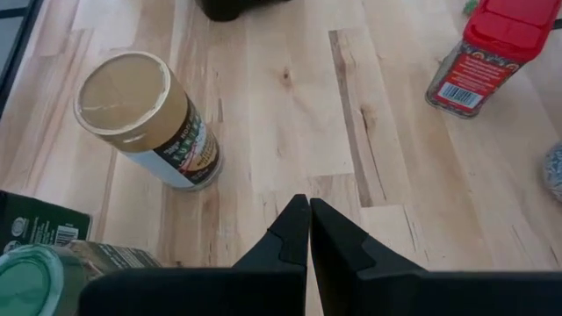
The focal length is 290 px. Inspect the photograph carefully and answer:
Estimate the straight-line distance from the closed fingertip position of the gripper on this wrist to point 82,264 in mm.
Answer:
126

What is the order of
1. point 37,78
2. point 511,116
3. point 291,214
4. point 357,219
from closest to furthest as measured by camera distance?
1. point 291,214
2. point 357,219
3. point 511,116
4. point 37,78

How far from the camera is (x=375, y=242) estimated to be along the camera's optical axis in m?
0.07

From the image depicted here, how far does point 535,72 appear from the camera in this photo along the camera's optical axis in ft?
0.87

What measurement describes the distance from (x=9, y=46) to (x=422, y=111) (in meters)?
0.48

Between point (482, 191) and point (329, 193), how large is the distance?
0.403ft

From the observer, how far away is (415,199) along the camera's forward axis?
231 mm

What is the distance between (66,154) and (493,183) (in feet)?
1.28

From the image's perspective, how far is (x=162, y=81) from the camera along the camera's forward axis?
164 millimetres

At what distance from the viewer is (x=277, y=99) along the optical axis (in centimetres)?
28.1

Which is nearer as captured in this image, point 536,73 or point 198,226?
point 198,226

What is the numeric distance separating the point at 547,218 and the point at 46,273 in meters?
0.32

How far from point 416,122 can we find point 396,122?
1.8 cm

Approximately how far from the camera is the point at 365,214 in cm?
23.0

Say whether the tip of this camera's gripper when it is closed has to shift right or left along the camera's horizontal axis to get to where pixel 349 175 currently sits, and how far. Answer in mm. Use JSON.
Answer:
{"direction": "right", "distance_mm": 47}

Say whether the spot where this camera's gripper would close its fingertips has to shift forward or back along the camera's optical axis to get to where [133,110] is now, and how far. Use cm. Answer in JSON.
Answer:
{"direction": "forward", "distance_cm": 5.3}

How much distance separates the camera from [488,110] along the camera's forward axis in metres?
0.26

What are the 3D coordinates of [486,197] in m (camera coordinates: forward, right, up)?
(0.226, 0.164, -0.030)

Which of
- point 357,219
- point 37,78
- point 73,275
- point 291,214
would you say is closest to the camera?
point 291,214

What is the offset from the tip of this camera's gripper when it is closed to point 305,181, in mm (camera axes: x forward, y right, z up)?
(137, 9, 0)

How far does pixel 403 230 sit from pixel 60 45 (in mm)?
428

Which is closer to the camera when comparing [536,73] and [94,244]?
[94,244]

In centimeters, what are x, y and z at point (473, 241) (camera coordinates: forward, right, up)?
(21.5, 14.6, -6.3)

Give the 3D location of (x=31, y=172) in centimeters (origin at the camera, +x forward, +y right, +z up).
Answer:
(27.5, -24.5, -1.2)

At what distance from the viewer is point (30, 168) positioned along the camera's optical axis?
27.7 cm

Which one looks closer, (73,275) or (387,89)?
(73,275)

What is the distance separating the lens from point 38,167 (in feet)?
0.91
